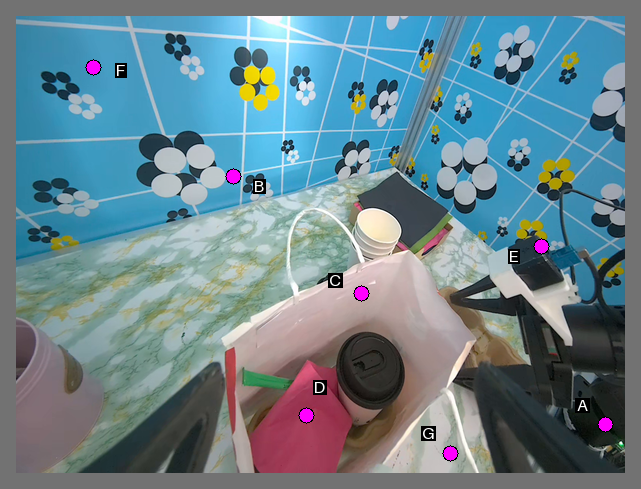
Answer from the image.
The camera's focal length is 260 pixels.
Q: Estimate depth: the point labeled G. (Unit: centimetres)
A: 39.7cm
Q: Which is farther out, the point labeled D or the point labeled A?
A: The point labeled A
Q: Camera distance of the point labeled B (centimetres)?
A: 65.5cm
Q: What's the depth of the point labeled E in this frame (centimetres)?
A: 18.9cm
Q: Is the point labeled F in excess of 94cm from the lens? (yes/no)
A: No
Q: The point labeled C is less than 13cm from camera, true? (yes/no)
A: No
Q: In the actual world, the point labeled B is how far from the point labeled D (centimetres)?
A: 52.7cm
